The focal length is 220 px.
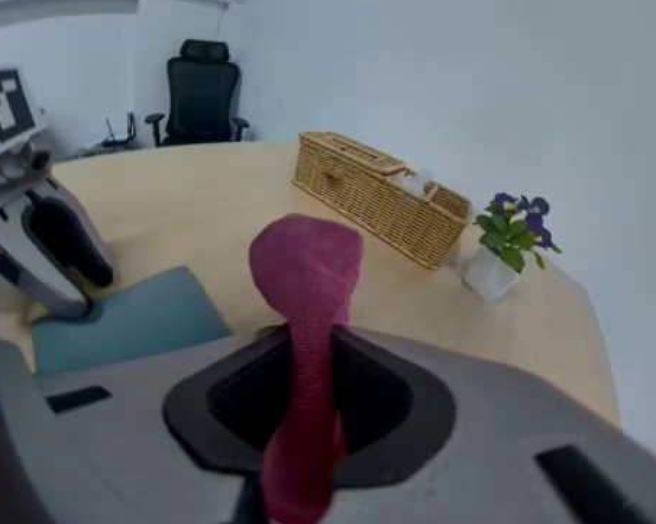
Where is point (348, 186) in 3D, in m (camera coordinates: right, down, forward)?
(0.034, -0.123, 0.338)

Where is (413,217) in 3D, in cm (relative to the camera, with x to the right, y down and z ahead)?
(12.5, -6.1, 30.1)

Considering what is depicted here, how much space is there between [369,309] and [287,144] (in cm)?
57.1

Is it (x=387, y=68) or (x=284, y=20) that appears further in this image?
(x=284, y=20)

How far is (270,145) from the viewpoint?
54.8 cm

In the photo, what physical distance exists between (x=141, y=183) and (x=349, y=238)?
369 millimetres

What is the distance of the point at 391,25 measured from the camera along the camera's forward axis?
53.1 cm

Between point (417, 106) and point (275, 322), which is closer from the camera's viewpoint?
point (275, 322)

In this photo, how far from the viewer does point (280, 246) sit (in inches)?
4.84

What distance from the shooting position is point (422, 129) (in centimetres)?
67.7

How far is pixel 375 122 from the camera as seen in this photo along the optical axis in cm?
78.0

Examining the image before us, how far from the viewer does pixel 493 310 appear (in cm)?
29.5

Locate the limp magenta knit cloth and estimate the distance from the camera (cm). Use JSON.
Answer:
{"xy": [307, 271], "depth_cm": 11.4}

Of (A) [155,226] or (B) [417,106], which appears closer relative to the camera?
(A) [155,226]

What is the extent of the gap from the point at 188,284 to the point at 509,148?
86.2 centimetres

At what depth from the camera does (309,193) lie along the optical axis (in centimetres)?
39.3

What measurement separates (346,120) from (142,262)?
983mm

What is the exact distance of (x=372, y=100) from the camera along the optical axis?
742mm
